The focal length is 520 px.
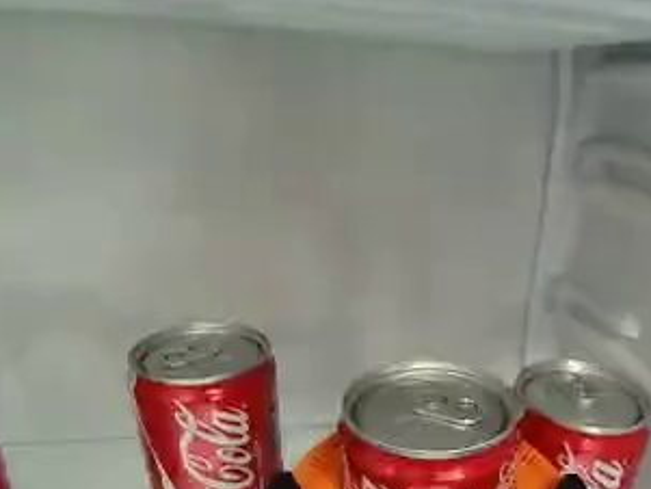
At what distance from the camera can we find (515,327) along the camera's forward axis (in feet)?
1.204

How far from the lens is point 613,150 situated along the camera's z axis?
288 mm

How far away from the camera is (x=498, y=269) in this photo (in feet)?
1.180

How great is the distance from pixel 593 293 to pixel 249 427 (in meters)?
0.212

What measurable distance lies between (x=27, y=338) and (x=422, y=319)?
0.254 metres

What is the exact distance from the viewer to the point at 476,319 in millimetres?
366

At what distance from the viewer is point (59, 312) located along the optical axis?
36.2 centimetres

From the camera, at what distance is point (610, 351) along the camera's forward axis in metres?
0.264

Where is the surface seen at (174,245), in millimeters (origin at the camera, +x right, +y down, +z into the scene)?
(-91, 4, 355)

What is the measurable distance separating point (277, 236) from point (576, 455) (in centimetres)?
23.6

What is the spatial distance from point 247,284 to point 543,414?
0.228 m

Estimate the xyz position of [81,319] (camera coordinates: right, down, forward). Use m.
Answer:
(-0.152, 0.051, 0.362)

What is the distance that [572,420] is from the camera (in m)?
0.170

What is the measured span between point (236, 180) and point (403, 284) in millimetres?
122

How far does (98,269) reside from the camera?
0.358 meters

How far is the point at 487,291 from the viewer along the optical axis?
0.362 meters

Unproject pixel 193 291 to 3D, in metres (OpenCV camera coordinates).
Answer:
(-0.084, 0.033, 0.362)
